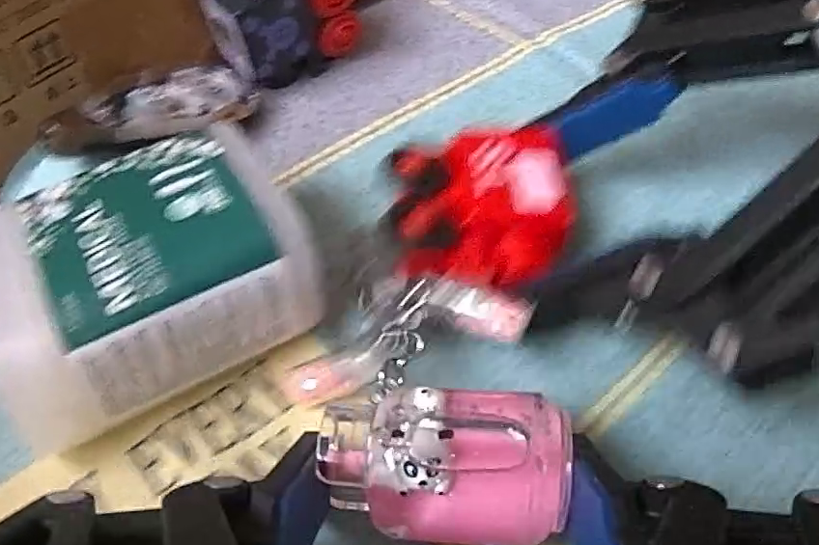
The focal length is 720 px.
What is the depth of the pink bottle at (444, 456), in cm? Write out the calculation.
Actual size ≈ 3.1 cm
Opposite edges: (440, 542), (448, 390)
Size in the image = √((448 − 440)² + (542 − 390)²) = 152 px
Distance from the camera = focal length × actual size / size in the image = 720 × 3.1 / 152 = 14.7 cm
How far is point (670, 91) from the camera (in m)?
0.187
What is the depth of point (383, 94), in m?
0.263
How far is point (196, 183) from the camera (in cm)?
16.7
